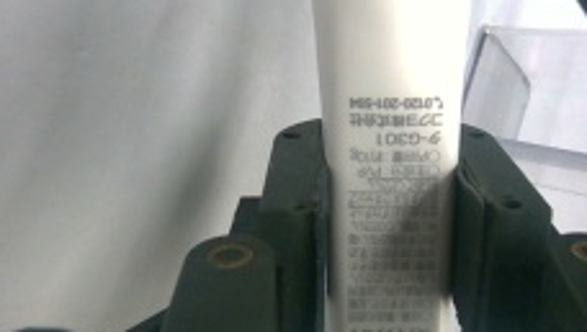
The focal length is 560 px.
I want to know how far the white tube at column 390, row 147 is from the camera. Answer in centimetres.
Answer:
8.3 cm from the camera.
depth of the surface at column 88, row 9
Answer in centimetres.
Answer:
That's 9.5 cm.
Which is nearer in depth, the surface at column 397, row 271 or the surface at column 181, row 189?
Answer:
Pretty sure it's the surface at column 397, row 271.
What's the depth to the surface at column 420, row 166? Answer in centimetres.
Answer:
Estimated at 8.3 cm.
Is it the surface at column 171, row 29 or the surface at column 235, row 307 that's farther from the camera?
Answer:
The surface at column 171, row 29 is the more distant one.
Depth of the surface at column 420, row 145 from the viewer? Answer in centimetres.
Answer:
Roughly 8.2 cm from the viewpoint.
